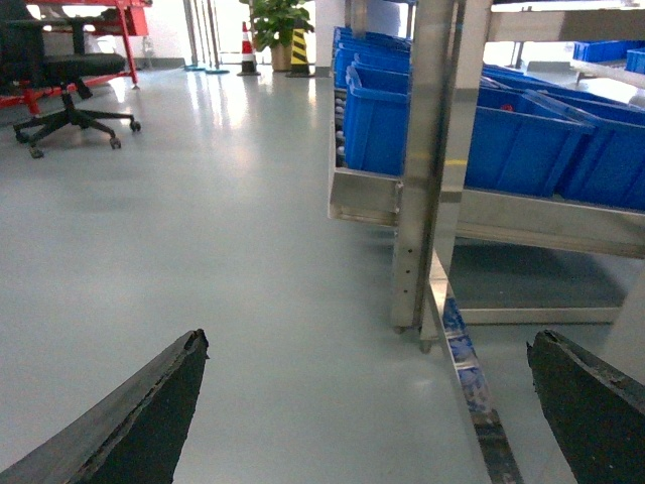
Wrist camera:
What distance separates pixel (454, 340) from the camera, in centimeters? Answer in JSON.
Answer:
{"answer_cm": 63.5}
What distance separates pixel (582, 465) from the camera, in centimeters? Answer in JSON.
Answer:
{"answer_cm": 8.3}
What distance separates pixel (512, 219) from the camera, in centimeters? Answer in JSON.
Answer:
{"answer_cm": 83.2}
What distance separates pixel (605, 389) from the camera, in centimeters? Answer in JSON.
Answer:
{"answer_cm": 7.5}
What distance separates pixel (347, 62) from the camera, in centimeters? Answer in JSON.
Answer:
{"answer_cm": 156.1}
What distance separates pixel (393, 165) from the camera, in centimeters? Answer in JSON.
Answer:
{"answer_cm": 81.8}
